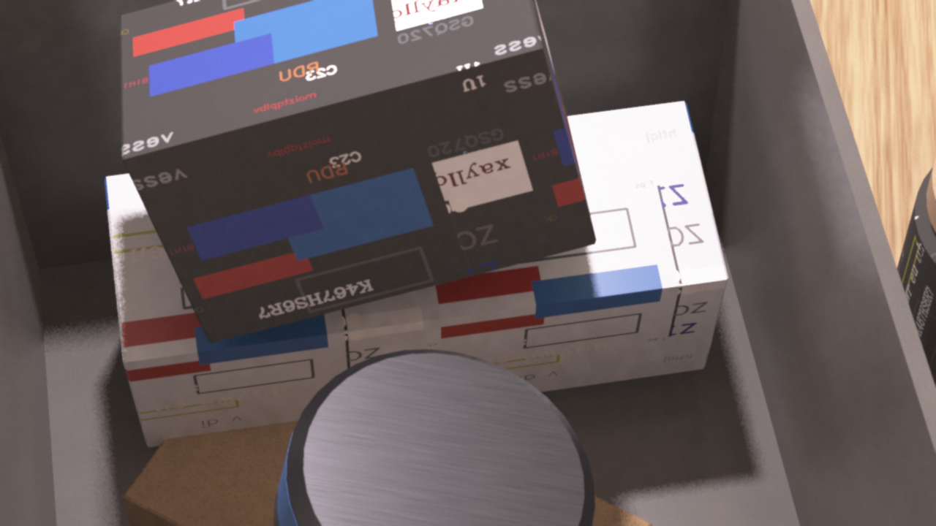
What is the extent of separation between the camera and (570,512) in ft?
2.002

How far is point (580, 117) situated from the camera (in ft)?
2.463

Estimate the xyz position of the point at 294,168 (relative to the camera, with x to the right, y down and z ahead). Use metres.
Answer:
(-0.049, -0.027, 0.643)

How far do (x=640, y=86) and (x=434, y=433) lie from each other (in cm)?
22.2

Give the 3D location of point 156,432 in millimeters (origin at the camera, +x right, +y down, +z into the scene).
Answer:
(-104, 57, 758)

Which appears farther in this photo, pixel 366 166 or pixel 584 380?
pixel 584 380

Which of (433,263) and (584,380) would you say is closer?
(433,263)

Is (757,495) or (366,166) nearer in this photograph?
(366,166)

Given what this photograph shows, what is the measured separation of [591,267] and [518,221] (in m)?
0.064

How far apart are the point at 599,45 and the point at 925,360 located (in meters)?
0.208

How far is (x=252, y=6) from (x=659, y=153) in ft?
0.503

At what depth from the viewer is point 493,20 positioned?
0.637 meters

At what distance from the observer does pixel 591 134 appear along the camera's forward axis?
0.748 meters

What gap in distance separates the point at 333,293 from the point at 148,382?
0.081 m

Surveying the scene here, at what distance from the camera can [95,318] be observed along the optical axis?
32.17 inches

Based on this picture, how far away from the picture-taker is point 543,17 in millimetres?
757

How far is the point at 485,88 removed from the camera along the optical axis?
0.631 metres

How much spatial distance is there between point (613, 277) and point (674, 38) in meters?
0.101

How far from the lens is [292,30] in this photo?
2.149 feet

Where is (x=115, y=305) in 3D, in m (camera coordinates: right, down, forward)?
(-0.128, 0.015, 0.820)

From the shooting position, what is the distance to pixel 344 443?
1.997 ft
